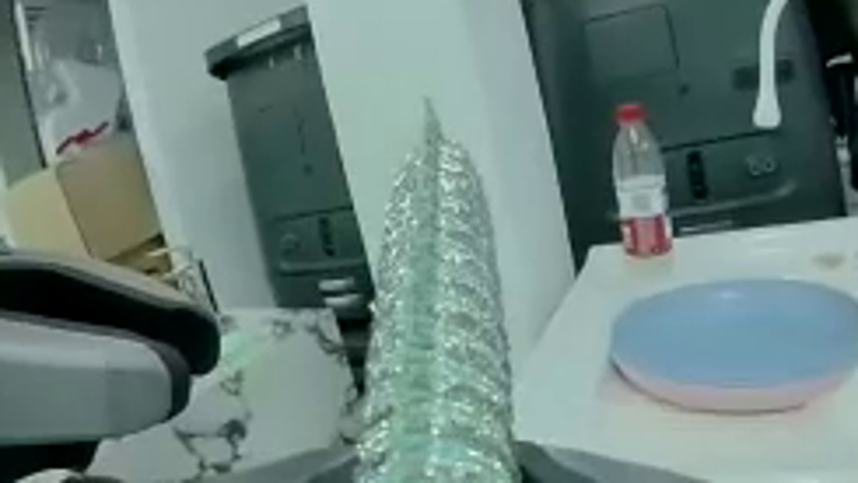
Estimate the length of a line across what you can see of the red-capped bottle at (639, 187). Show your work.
True size ≈ 19.5 cm
Edges: (630, 105), (648, 258)
Size in pixels = √((648 - 630)² + (258 - 105)²) = 154 px
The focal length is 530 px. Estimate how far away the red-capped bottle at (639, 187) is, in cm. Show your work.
Depth = focal length · true size / size in pixels = 530 · 19.5 / 154 = 67.1 cm
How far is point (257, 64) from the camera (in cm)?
115.2
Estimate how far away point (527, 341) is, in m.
0.639
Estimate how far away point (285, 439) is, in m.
0.644
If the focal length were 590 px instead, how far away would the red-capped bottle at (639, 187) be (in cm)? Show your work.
Depth = focal length · true size / size in pixels = 590 · 19.5 / 154 = 74.7 cm
